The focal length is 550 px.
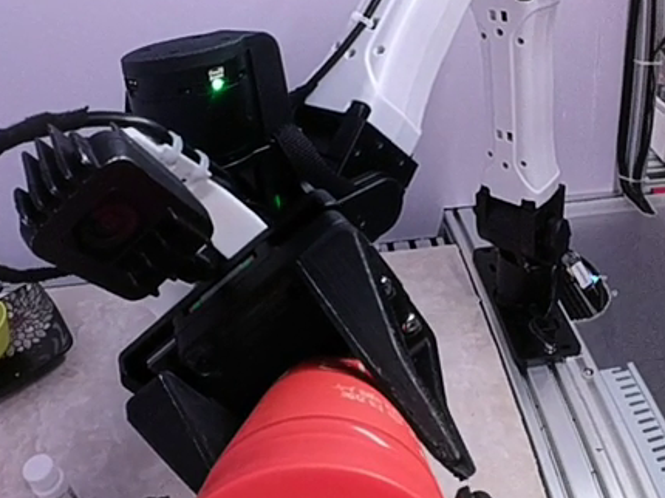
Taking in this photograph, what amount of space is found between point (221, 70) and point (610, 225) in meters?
0.634

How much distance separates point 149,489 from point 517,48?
0.474m

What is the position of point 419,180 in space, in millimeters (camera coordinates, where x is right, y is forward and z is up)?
(121, 747, 95)

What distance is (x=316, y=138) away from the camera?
284mm

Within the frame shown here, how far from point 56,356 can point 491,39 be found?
1.796 feet

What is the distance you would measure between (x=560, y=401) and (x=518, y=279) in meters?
0.133

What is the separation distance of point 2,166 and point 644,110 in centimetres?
92.2

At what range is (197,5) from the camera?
0.598 metres

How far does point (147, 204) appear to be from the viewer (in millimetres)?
131

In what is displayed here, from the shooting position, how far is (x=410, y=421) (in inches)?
5.24

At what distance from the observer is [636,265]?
0.602 meters

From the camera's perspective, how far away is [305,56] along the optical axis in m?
0.640

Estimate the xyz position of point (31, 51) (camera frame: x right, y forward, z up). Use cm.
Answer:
(-39.1, 60.9, 26.0)

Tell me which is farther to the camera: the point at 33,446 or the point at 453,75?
the point at 453,75

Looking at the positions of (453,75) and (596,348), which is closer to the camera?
(596,348)

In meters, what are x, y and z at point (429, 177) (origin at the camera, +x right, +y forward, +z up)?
(0.134, 0.745, 0.099)

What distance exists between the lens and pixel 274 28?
61.9 cm

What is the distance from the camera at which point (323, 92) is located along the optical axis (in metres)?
0.290

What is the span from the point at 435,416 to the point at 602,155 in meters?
0.722

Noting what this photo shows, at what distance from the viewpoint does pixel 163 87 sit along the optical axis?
20.8 cm

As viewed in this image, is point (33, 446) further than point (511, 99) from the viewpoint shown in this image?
Yes

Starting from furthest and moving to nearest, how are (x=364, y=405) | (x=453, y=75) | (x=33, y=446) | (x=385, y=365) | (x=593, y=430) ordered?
(x=453, y=75)
(x=33, y=446)
(x=593, y=430)
(x=385, y=365)
(x=364, y=405)

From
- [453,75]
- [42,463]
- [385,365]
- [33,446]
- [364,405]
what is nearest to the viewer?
[364,405]
